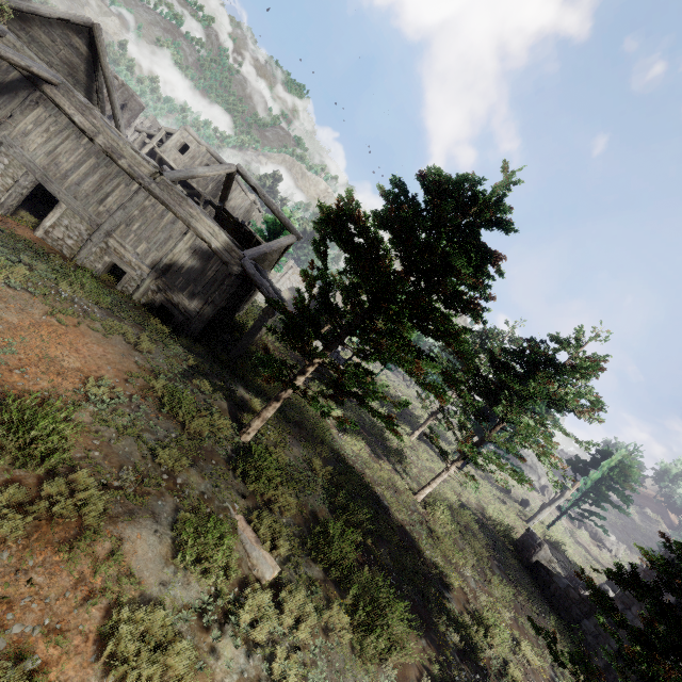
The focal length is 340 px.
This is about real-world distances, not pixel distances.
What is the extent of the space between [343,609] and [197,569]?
3550 mm

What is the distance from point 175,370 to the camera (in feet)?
34.9

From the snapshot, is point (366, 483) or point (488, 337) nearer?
point (366, 483)

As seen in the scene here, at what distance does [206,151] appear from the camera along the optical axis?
90.6 ft

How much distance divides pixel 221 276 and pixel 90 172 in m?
6.18

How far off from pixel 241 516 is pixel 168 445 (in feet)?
7.48

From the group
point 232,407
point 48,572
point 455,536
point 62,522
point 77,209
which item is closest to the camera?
point 48,572

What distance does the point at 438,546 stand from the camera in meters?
14.0

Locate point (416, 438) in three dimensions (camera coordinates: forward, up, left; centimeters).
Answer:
(2767, -791, -610)

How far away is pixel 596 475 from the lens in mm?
27719

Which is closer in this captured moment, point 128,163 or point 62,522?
point 62,522

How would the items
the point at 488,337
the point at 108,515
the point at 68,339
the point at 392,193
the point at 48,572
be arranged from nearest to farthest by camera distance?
the point at 48,572
the point at 108,515
the point at 68,339
the point at 392,193
the point at 488,337

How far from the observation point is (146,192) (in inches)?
529

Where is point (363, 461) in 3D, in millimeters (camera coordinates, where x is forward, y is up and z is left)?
(15922, -5647, -1070)

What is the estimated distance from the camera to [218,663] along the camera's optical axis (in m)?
5.15

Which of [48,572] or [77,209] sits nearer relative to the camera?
[48,572]

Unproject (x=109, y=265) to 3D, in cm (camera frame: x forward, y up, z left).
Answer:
(1359, 299, 923)

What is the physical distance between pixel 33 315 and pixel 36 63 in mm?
10399

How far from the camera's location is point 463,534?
16969mm

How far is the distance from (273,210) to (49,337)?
1283 cm

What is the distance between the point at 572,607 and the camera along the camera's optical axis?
1628 cm

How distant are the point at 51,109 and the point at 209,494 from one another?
606 inches

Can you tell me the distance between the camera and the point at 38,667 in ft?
12.2
